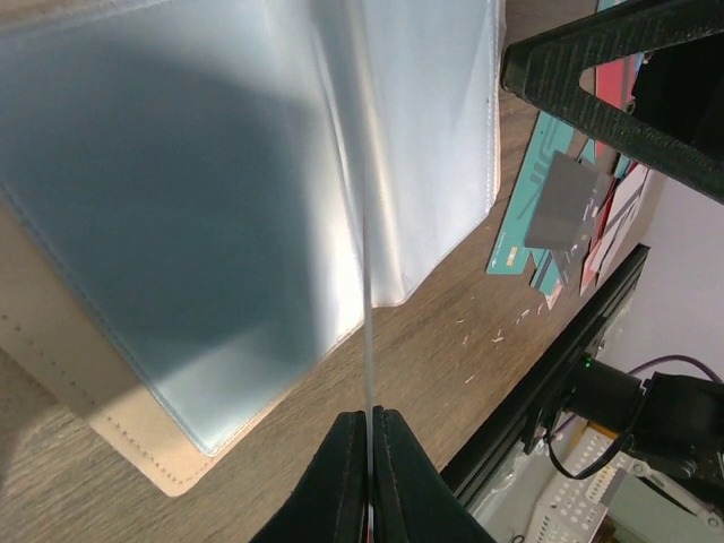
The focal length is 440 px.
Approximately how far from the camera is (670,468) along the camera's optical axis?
0.388 m

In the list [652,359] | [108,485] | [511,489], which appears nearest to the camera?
[108,485]

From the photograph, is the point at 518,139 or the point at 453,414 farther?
the point at 453,414

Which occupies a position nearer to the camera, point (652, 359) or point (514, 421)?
point (514, 421)

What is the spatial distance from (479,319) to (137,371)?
0.180m

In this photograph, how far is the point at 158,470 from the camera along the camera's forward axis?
105 mm

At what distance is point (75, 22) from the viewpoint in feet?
0.219

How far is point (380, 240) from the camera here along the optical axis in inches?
5.08

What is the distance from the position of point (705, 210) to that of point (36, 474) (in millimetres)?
746

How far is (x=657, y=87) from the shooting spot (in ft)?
0.509

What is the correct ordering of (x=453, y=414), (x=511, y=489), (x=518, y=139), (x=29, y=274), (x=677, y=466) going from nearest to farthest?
(x=29, y=274)
(x=518, y=139)
(x=453, y=414)
(x=677, y=466)
(x=511, y=489)

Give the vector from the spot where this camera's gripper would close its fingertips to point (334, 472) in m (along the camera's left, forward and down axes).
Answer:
(0.005, -0.030, -0.006)

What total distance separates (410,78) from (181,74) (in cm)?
5.7

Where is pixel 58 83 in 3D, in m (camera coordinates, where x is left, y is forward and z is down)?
(0.048, 0.068, -0.030)

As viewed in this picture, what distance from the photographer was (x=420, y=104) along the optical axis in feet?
0.389

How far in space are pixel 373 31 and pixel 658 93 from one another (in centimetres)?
11.7

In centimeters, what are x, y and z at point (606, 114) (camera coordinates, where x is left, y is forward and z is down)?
(-7.5, 13.6, -5.0)

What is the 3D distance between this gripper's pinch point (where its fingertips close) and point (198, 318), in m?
0.046

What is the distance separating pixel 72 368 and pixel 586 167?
0.293 metres

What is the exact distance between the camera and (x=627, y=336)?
2.414 feet

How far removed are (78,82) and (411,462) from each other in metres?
0.079

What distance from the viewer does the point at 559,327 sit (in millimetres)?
396

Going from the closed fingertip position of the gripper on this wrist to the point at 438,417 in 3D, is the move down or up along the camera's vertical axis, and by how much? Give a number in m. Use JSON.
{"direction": "down", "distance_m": 0.044}

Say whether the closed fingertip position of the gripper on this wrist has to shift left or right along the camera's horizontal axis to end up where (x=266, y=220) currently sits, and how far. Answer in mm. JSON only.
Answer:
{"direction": "left", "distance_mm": 24}

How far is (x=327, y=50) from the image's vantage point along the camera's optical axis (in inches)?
3.71

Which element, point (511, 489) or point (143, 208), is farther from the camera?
point (511, 489)

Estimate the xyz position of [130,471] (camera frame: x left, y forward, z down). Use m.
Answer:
(0.056, 0.103, 0.046)
